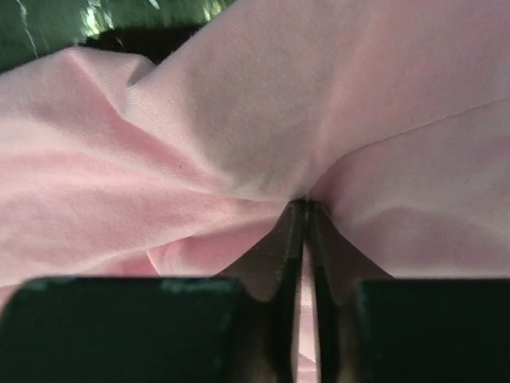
Question: find the forward offset of the pink cloth at (x=420, y=76) from the fingertips along the gripper's axis
Answer: 1.4 cm.

Question: On which side, left or right, of the fingers is the pink cloth at (x=420, y=76)?
Answer: Right.

